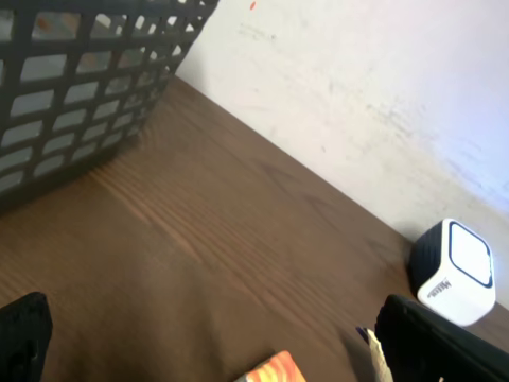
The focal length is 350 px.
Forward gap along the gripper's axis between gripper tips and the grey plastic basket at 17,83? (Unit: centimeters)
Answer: approx. 9.7 centimeters
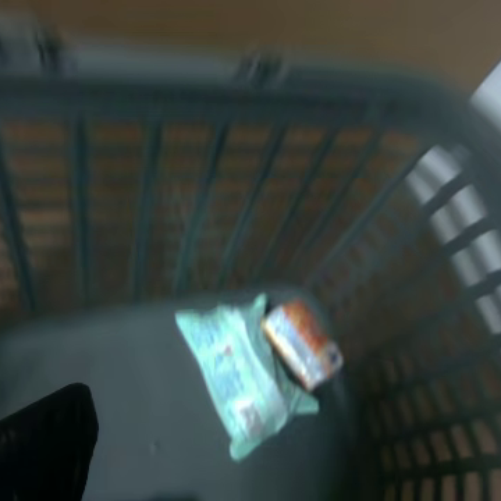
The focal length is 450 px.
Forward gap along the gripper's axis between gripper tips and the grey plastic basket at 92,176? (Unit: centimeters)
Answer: approx. 16.0 centimeters
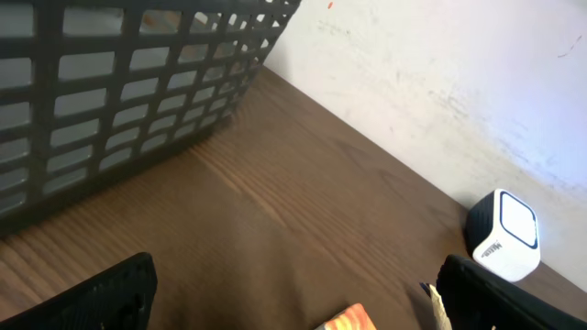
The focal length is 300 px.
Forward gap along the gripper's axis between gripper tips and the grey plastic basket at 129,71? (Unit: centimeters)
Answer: approx. 9.9 centimeters
